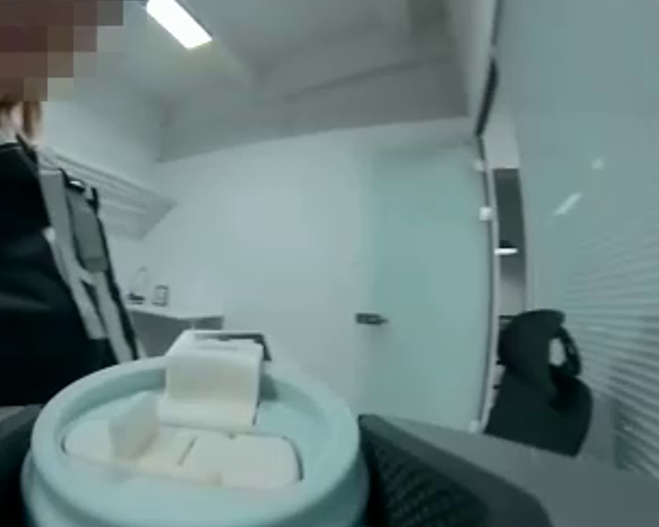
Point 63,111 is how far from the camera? Roughly 2.08 m.
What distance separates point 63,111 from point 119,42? Somewhere around 0.84 m.
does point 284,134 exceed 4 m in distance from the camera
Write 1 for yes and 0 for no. 0
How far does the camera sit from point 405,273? About 2.37 m.
